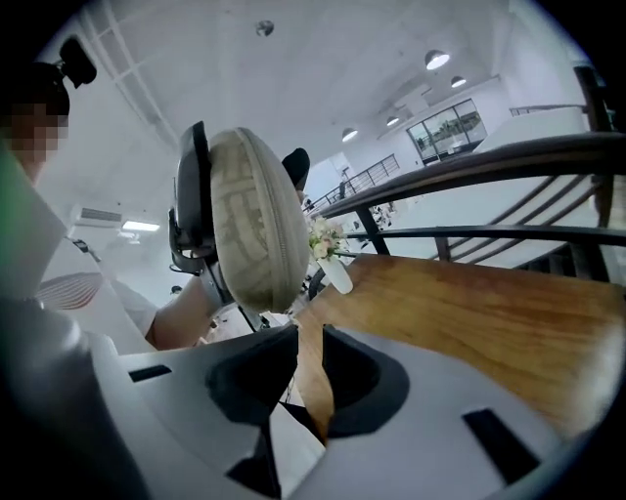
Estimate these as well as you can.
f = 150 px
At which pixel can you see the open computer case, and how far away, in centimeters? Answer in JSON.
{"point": null, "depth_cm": null}
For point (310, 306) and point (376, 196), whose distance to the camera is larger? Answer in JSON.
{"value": "point (310, 306)"}
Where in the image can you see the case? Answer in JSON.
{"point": [249, 225]}
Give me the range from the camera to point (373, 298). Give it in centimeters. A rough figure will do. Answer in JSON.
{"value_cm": 49}
